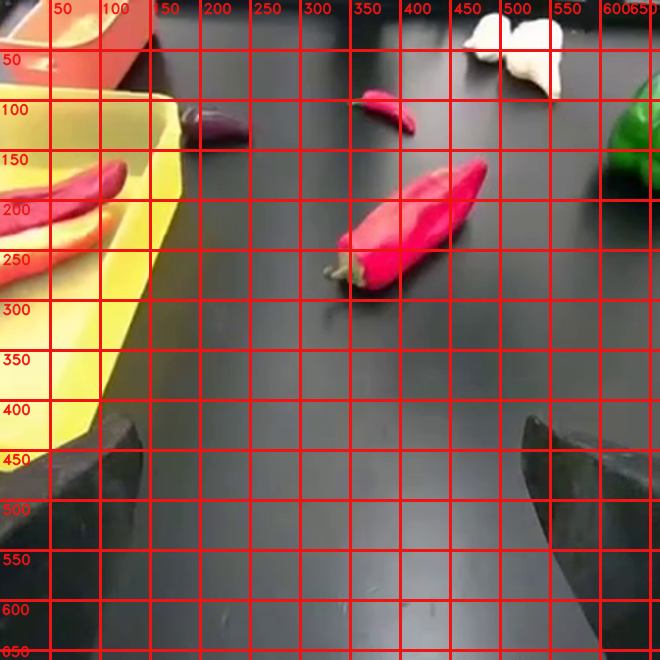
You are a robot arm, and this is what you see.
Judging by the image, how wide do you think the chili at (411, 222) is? 5 cm
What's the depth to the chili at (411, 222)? 37 cm
